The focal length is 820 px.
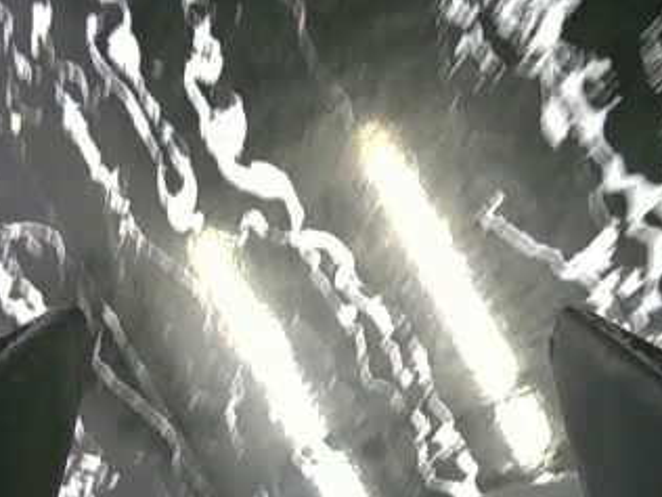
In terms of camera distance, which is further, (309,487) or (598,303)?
(309,487)

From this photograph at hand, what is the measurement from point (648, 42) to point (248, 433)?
10.22 inches

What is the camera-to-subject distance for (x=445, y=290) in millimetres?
346

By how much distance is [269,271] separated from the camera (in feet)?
1.24

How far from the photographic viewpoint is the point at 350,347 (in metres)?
0.37

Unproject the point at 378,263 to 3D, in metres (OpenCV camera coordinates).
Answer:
(0.020, 0.006, 0.354)

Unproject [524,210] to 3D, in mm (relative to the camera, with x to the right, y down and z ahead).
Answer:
(76, -15, 321)

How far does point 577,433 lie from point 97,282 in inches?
12.77

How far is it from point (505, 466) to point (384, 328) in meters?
0.08

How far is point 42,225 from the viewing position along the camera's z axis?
422 millimetres

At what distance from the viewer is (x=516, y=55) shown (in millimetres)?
302

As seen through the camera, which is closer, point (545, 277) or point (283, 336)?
point (545, 277)

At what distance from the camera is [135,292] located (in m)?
0.41

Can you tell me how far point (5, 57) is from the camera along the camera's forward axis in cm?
39.5

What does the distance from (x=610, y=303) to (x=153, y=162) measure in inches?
8.28

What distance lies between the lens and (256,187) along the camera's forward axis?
0.36 metres

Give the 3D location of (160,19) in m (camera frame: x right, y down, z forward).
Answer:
(-0.075, -0.100, 0.356)

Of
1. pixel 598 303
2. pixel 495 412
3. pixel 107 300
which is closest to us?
pixel 598 303

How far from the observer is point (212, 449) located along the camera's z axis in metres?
0.43

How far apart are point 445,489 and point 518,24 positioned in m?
0.21

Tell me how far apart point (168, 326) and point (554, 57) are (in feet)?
0.74

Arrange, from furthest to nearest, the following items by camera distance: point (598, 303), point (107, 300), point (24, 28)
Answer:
point (107, 300), point (24, 28), point (598, 303)

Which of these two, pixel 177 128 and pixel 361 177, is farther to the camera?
pixel 177 128
